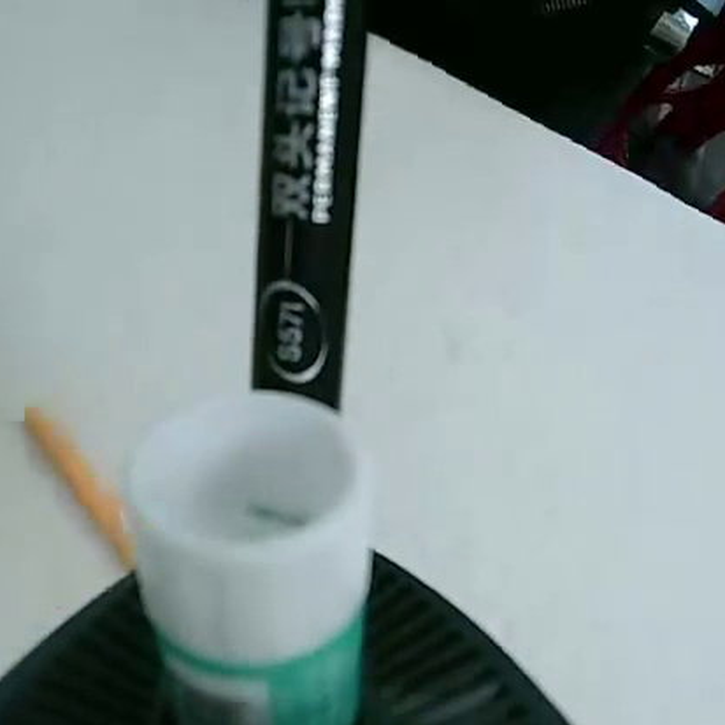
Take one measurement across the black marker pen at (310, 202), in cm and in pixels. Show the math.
True size: about 1.2 cm
Endpoints: (260, 200), (353, 204)
Apparent size = sqrt((353 - 260)^2 + (204 - 200)^2) = 93 px
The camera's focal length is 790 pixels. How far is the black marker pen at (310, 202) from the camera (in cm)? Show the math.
Depth = focal length * true size / apparent size = 790 * 1.2 / 93 = 10.2 cm
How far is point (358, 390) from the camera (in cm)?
35.0
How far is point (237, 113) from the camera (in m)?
0.372
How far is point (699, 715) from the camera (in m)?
0.338
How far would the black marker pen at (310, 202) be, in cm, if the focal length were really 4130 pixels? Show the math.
Depth = focal length * true size / apparent size = 4130 * 1.2 / 93 = 53.3 cm
